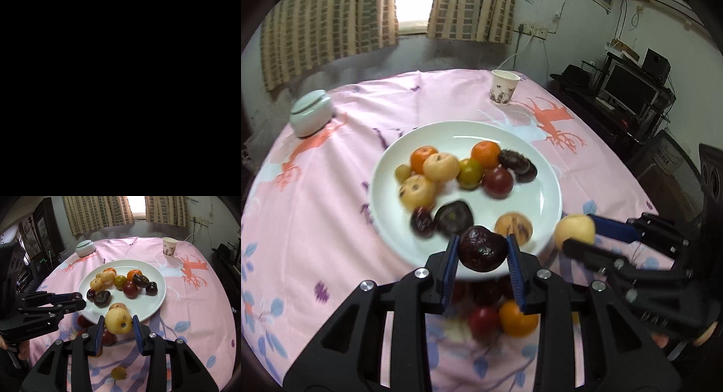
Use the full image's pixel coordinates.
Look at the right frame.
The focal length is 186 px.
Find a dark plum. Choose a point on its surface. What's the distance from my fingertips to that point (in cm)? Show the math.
Where the fingertips would meet: pixel (481, 239), depth ≈ 13.1 cm
Dark plum: pixel (483, 252), depth ≈ 10.7 cm
Forward = object depth - fingertip depth = 10.7 - 13.1 = -2.4 cm
Right of the fingertips ≈ 0.1 cm
Down from the fingertips ≈ 0.2 cm
Straight-line distance = √(forward² + right² + down²) = √((-2.4)² + 0.1² + 0.2²) = 2.4 cm
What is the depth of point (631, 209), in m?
0.27
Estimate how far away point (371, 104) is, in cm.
37.6
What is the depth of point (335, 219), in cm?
19.4
